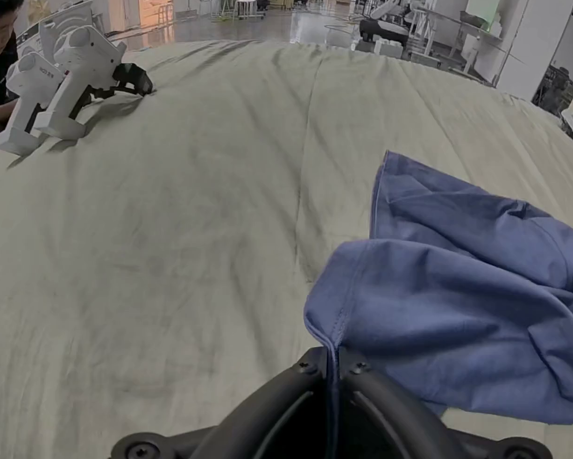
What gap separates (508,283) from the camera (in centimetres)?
14.4

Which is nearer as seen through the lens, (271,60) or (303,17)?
(271,60)

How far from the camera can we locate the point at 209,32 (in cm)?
342.1

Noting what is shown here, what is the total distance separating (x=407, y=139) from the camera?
0.33m

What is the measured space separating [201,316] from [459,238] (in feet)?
0.71

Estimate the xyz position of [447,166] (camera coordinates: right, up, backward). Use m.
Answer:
(0.206, 0.085, -0.296)

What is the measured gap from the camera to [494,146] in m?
0.35

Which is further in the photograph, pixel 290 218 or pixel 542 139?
pixel 542 139

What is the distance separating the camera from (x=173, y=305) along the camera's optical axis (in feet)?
0.58

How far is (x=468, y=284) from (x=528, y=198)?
10.26 inches

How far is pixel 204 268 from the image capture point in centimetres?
19.6

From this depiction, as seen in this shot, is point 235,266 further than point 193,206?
No

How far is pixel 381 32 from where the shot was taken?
2.77 m

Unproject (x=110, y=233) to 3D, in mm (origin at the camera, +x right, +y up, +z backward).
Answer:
(-165, -3, -217)

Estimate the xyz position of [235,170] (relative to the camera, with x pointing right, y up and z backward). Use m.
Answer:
(-0.054, 0.060, -0.270)

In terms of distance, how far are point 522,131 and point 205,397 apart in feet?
2.48

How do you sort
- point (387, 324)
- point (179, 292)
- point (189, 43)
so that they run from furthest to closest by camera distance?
point (189, 43) → point (179, 292) → point (387, 324)

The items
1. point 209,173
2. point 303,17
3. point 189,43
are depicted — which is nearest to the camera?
point 209,173

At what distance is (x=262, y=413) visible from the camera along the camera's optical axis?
6.3 cm

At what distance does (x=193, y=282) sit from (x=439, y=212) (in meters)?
0.22

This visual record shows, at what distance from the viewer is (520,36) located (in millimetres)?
1593

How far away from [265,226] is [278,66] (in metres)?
0.46

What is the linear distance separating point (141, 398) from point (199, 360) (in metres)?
0.05
